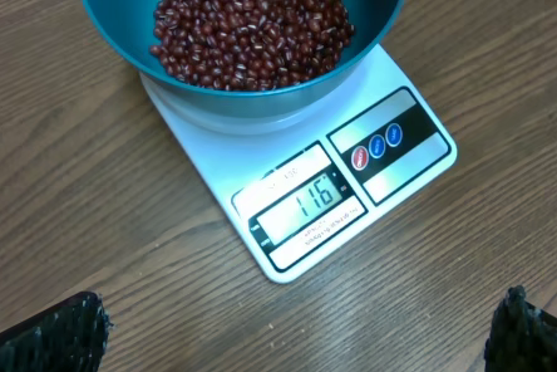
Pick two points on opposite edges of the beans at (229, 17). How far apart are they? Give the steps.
True span ≈ 12.3 cm
Endpoints: (154, 16), (349, 20)
Span in the image = √((349 - 154)² + (20 - 16)²) = 195 px
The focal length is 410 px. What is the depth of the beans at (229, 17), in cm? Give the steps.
Depth = focal length × true span / span in the image = 410 × 12.3 / 195 = 25.9 cm
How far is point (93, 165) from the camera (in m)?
0.27
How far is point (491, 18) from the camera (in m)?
0.33
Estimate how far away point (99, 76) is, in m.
0.29
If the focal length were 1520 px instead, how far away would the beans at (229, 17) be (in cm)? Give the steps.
Depth = focal length × true span / span in the image = 1520 × 12.3 / 195 = 95.9 cm
